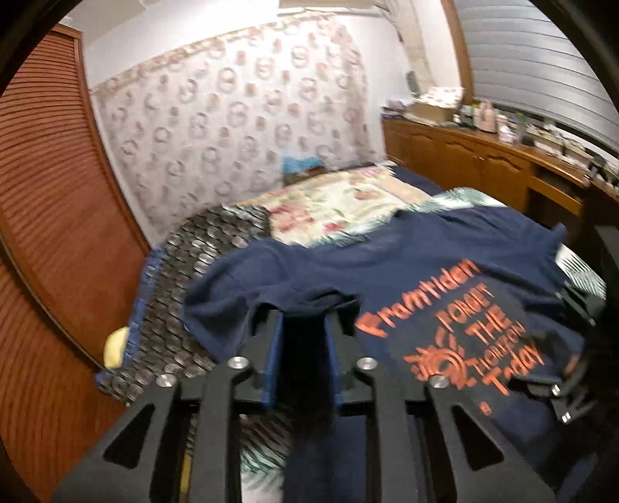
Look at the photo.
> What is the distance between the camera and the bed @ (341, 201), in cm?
112.0 centimeters
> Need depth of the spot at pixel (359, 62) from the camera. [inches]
59.6 inches
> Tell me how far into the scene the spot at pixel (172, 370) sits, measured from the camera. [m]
0.186 meters
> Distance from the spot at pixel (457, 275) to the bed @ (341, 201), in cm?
89.3 centimeters
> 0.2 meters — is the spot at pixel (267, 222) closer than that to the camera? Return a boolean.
False
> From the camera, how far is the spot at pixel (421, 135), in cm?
151.8 centimeters
